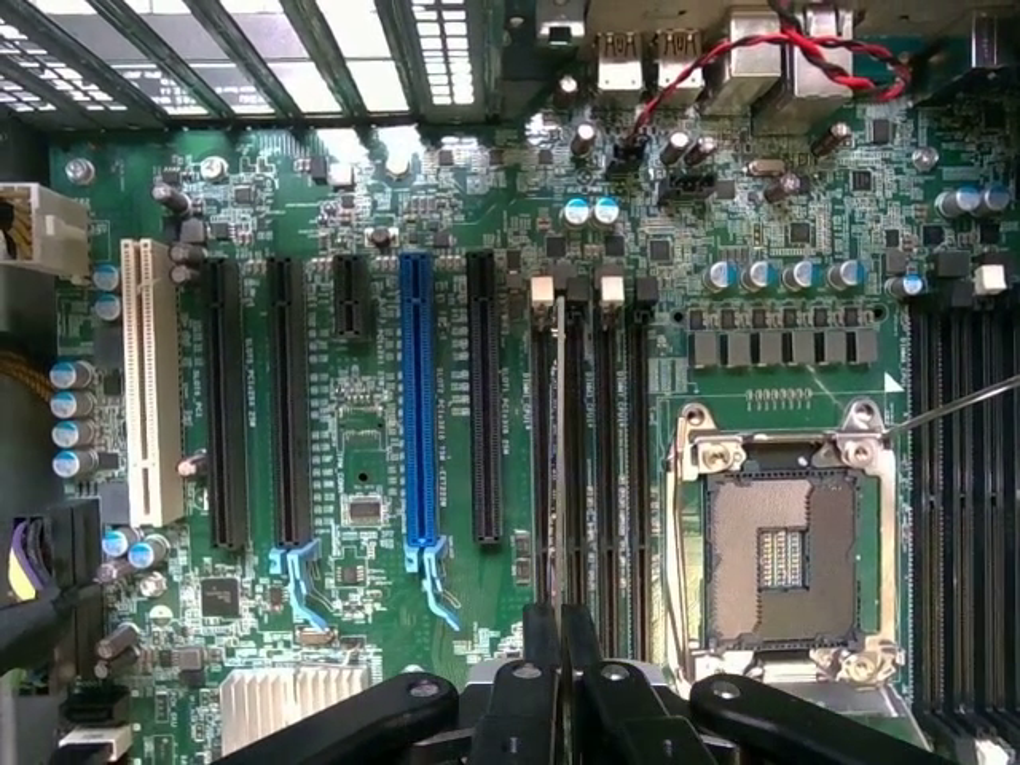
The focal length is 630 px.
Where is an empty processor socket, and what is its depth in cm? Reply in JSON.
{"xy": [791, 549], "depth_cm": 20.5}
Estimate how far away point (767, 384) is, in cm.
20.4
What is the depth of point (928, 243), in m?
0.204
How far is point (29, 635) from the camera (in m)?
0.141
